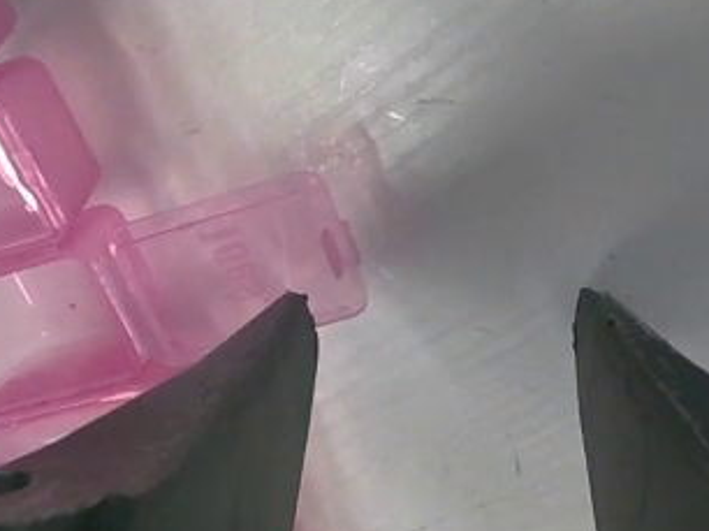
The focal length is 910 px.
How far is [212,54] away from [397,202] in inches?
1.61

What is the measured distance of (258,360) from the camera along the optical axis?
0.111 meters

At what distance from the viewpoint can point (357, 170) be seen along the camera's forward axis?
156mm

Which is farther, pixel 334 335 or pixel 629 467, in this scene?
pixel 334 335

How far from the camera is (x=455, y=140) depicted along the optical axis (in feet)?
0.482

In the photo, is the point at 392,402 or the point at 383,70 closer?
the point at 383,70

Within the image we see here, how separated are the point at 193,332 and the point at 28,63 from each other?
2.05 inches

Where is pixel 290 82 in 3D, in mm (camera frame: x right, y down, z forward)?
(-11, -31, 153)

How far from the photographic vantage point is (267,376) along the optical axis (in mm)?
111

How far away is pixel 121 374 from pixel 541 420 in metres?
0.075

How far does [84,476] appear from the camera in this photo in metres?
0.078

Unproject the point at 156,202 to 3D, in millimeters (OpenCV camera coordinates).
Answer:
(-37, -12, 172)

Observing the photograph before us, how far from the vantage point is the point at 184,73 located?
0.159 meters

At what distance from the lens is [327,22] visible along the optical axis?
146mm

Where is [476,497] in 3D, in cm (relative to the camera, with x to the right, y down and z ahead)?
(2.3, 4.5, 17.6)

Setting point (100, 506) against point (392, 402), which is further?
point (392, 402)

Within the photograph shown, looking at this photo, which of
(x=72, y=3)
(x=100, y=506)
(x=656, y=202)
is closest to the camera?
(x=100, y=506)

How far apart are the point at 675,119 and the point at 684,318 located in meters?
0.034

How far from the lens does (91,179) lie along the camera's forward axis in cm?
15.7

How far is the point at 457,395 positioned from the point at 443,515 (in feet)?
0.093

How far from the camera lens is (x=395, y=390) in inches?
6.76

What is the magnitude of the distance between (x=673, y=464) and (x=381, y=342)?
8.9cm

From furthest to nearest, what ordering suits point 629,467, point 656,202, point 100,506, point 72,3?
point 72,3, point 656,202, point 629,467, point 100,506
